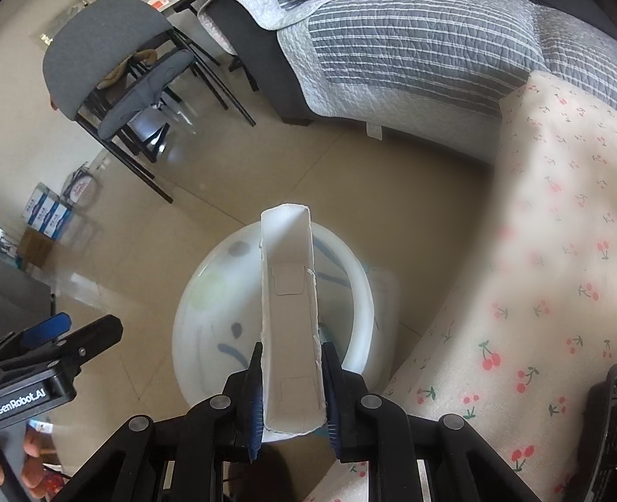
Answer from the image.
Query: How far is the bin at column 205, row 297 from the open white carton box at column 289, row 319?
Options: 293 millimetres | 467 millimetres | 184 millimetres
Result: 184 millimetres
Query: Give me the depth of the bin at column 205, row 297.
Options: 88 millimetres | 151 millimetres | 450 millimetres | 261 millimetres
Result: 261 millimetres
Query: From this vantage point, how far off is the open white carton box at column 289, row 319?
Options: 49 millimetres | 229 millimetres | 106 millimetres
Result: 106 millimetres
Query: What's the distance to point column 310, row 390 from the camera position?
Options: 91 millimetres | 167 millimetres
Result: 91 millimetres
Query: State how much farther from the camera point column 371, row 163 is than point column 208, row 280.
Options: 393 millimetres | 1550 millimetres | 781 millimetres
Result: 393 millimetres
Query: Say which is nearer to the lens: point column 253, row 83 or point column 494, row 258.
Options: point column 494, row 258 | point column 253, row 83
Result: point column 494, row 258
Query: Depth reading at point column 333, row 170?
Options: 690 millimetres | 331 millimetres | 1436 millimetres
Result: 690 millimetres
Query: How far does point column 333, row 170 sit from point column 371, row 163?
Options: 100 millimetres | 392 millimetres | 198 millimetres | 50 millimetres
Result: 100 millimetres
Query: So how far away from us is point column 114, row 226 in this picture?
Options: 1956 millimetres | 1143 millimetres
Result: 1143 millimetres
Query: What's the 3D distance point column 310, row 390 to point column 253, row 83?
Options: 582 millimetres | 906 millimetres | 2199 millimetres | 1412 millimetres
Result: 1412 millimetres
